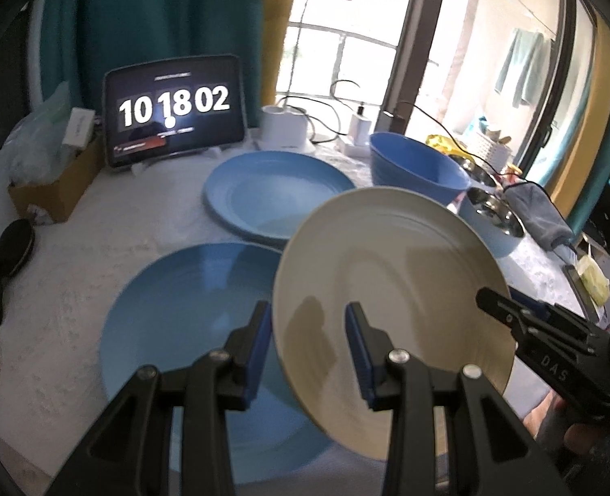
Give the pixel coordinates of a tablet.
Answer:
(172, 111)

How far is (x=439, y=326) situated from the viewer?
16.2 centimetres

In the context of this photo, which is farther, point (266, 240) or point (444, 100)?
point (444, 100)

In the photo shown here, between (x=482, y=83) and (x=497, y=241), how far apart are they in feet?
8.510

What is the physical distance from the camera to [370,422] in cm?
11.2

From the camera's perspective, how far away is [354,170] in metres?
0.412

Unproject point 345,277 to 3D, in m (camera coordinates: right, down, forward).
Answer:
(0.027, 0.020, 0.166)

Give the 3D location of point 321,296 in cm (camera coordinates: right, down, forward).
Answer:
(1.1, 3.0, 15.4)

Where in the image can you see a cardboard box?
(54, 187)

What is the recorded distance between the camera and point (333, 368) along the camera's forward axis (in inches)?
5.13

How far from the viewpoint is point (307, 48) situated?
4.731ft

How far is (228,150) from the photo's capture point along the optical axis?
0.393m

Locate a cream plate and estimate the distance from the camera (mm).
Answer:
[394, 294], 169 mm

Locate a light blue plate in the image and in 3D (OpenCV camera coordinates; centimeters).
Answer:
[276, 192], at (-3.8, -7.3, 32.2)

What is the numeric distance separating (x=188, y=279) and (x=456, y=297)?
0.222m

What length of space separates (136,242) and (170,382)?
21.7 centimetres

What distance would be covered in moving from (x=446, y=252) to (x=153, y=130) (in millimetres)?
424

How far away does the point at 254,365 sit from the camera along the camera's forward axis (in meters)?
0.081

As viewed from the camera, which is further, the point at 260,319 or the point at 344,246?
the point at 344,246

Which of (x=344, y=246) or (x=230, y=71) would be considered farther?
(x=230, y=71)

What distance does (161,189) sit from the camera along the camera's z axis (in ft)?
0.964
